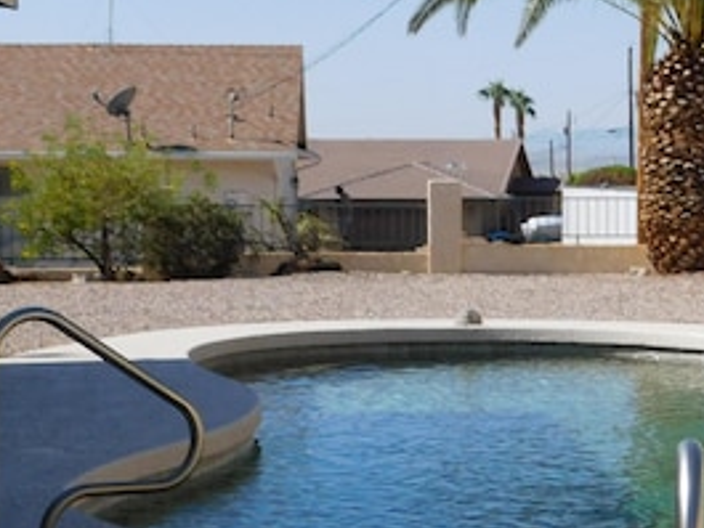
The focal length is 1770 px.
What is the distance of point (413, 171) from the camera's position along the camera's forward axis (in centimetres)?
6007

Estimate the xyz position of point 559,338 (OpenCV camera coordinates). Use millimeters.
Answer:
(2236, 801, 19008)

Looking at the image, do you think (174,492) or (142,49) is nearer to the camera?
(174,492)

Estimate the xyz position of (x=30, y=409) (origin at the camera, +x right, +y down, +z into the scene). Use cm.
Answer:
(-230, 105, 1292)

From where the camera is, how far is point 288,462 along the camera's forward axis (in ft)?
40.1

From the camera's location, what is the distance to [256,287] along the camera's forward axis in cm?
2475

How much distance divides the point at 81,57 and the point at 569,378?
1060 inches

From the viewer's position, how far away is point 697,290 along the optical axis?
2453cm

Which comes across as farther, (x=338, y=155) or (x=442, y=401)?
(x=338, y=155)

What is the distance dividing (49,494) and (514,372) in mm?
8384

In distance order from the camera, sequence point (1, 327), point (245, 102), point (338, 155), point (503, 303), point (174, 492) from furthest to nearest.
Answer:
1. point (338, 155)
2. point (245, 102)
3. point (503, 303)
4. point (174, 492)
5. point (1, 327)

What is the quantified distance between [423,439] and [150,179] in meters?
14.5

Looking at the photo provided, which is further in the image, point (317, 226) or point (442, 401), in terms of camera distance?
point (317, 226)

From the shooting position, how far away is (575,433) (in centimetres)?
1348

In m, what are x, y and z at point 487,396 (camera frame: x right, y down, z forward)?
(1.20, 1.18, 15.68)

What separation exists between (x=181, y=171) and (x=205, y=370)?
13230mm

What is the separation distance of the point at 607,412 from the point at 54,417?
4.70 metres

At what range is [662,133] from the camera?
89.3 feet

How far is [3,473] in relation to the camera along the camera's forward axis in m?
10.2

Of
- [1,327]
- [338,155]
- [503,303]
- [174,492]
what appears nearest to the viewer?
[1,327]

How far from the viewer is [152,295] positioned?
77.3 feet

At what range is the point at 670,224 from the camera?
27.1 meters

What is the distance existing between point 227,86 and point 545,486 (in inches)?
1179
